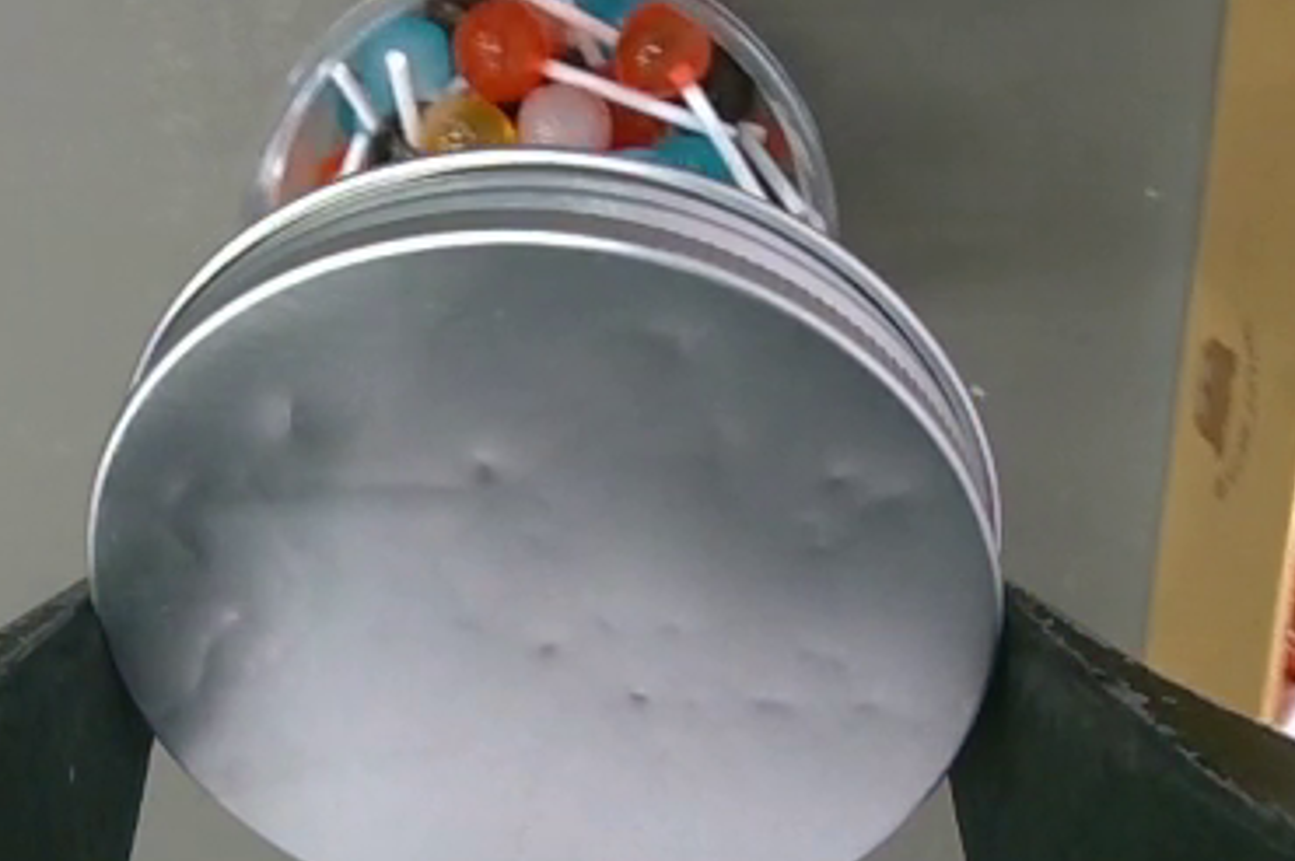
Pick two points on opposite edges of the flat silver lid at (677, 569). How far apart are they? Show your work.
True size ≈ 7.7 cm
Edges: (105, 449), (995, 637)
Size in the image = √((995 − 105)² + (637 − 449)²) = 910 px
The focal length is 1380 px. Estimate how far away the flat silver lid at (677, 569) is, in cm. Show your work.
Distance from the camera = focal length × true size / size in the image = 1380 × 7.7 / 910 = 11.7 cm
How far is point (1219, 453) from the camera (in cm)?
23.4
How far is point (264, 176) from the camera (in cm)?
22.0
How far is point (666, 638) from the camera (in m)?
0.119
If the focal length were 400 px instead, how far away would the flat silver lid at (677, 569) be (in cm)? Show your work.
Distance from the camera = focal length × true size / size in the image = 400 × 7.7 / 910 = 3.4 cm
